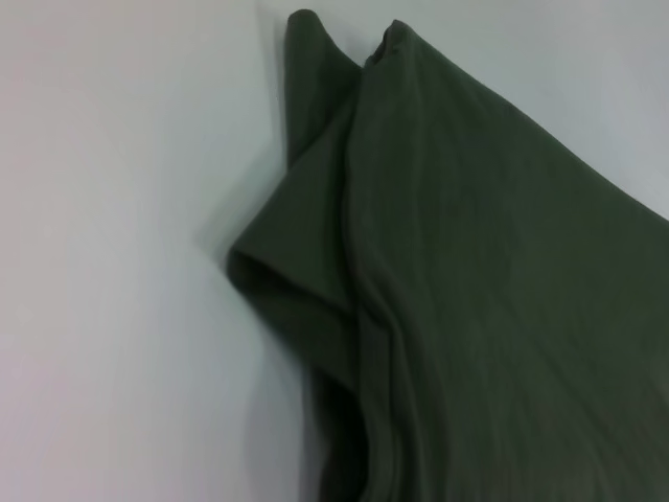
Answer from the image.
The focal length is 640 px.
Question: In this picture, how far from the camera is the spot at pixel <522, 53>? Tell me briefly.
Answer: Close to 436 mm.

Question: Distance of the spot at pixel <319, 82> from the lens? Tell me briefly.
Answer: Approximately 277 mm.

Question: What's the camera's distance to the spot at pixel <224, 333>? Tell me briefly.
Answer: I'd say 198 mm.

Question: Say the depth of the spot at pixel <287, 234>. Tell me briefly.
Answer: The depth is 229 mm.

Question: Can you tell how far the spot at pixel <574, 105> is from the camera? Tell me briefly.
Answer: Close to 454 mm.

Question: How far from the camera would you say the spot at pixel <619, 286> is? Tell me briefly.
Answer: Close to 373 mm.

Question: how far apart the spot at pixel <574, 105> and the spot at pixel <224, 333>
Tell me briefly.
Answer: roughly 354 mm

